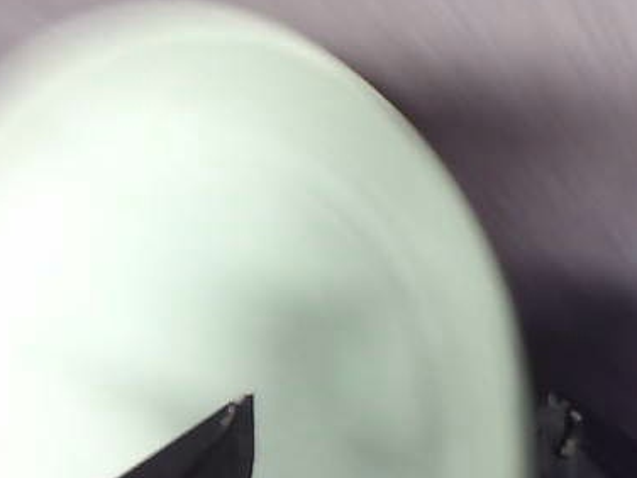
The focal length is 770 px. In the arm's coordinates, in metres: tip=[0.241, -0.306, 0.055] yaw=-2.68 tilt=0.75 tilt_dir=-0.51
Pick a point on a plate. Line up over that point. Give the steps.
Plate: at (185, 280)
Where the gripper would land: (476, 424)
Gap right in the picture ≈ -0.083 m
Gap up in the picture ≈ 0.040 m
Picture right, in the arm's axes = (cos(yaw), sin(yaw)) = (cos(-2.68), sin(-2.68)) = (-0.895, -0.445)
Picture up, in the arm's axes = (-sin(yaw), cos(yaw)) = (0.445, -0.895)
Move = gap right * picture right + gap up * picture up = -0.083 * (-0.895, -0.445) + 0.040 * (0.445, -0.895) = (0.092, 0.001) m
Goal = tip + move = (0.241, -0.306) + (0.092, 0.001) = (0.333, -0.305) m
Distance to move = sqrt(0.092^2 + 0.001^2) = 0.092 m
Lined up to begin with (within 0.02 m)? 0.092 >= 0.02, so no
